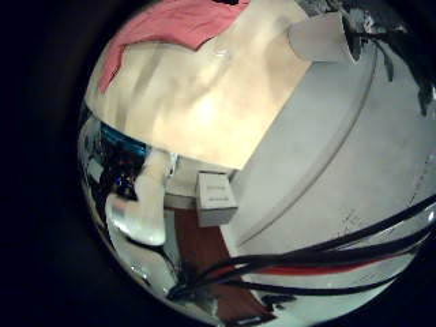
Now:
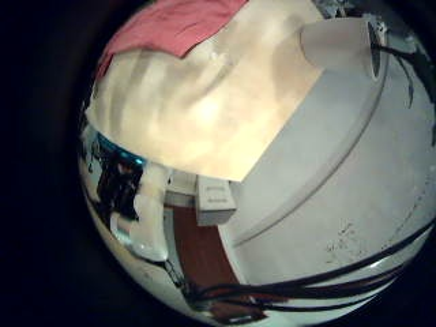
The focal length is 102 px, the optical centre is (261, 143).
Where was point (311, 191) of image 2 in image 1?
[310, 181]
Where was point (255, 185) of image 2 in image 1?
[255, 182]
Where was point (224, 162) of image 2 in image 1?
[225, 149]
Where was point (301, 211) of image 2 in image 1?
[303, 203]
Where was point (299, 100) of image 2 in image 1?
[290, 89]
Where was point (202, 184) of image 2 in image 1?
[203, 183]
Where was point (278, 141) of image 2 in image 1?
[276, 136]
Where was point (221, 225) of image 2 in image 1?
[223, 225]
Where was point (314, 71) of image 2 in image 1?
[302, 63]
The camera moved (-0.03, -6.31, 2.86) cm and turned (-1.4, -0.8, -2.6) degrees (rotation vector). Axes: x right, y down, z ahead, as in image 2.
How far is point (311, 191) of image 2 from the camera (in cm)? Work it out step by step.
Match in image 1: (310, 181)
Lens distortion: too large to triangulate
Depth ≈ 63.2 cm
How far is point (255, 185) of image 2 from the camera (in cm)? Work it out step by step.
Match in image 1: (255, 182)
Lens distortion: small
With the camera's turn undone = (255, 182) rotated by (1.4, 0.8, 2.6) degrees = (255, 179)
Disparity in y = 179 − 185 = -6 px, too small to triangulate
Depth ≈ 99.3 cm
